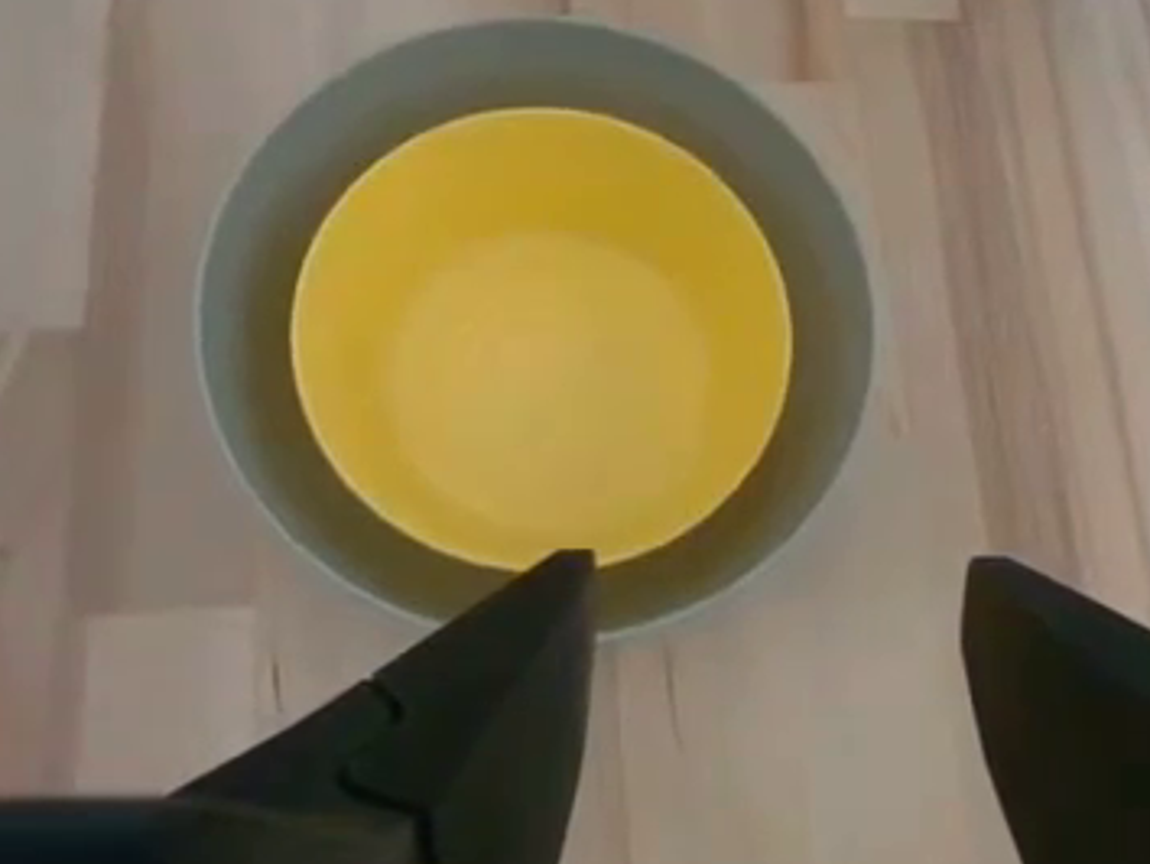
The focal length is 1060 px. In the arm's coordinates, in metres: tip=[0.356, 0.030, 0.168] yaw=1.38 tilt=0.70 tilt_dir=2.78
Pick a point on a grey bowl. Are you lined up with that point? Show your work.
Grey bowl: at (258, 232)
Going straight down, the gripper lands at: (647, 701)
Offset right in the picture: about -0.102 m
Offset up in the picture: about 0.107 m
Picture right, in the arm's axes = (cos(yaw), sin(yaw)) = (cos(1.38), sin(1.38)) = (0.190, 0.982)
Picture up, in the arm's axes = (-sin(yaw), cos(yaw)) = (-0.982, 0.190)
Move = offset right * picture right + offset up * picture up = -0.102 * (0.190, 0.982) + 0.107 * (-0.982, 0.190) = (-0.124, -0.080) m
Goal = tip + move = (0.356, 0.030) + (-0.124, -0.080) = (0.232, -0.050) m
Length of the move = sqrt((-0.124)^2 + (-0.080)^2) = 0.148 m
Lined up (within 0.02 m)? 0.148 >= 0.02, so no
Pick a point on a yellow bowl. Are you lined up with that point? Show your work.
Yellow bowl: at (540, 336)
Going straight down, the gripper lands at: (647, 701)
Offset right in the picture: about -0.033 m
Offset up in the picture: about 0.097 m
Picture right, in the arm's axes = (cos(yaw), sin(yaw)) = (cos(1.38), sin(1.38)) = (0.190, 0.982)
Picture up, in the arm's axes = (-sin(yaw), cos(yaw)) = (-0.982, 0.190)
Move = offset right * picture right + offset up * picture up = -0.033 * (0.190, 0.982) + 0.097 * (-0.982, 0.190) = (-0.102, -0.014) m
Goal = tip + move = (0.356, 0.030) + (-0.102, -0.014) = (0.254, 0.016) m
Length of the move = sqrt((-0.102)^2 + (-0.014)^2) = 0.103 m
Lined up (within 0.02 m)? 0.103 >= 0.02, so no
